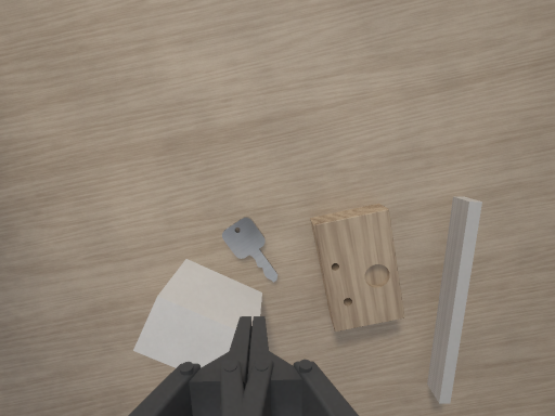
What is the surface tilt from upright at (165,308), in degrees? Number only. 90
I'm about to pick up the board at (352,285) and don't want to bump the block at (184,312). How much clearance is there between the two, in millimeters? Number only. 46
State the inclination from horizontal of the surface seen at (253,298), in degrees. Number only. 90
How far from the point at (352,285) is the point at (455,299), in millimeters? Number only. 73
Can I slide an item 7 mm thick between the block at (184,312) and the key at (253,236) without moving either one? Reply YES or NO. YES
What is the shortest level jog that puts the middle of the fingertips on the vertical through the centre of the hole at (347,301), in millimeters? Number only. 64
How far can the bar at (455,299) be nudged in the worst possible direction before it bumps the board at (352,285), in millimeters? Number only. 33
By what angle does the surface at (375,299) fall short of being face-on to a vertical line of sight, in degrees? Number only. 0
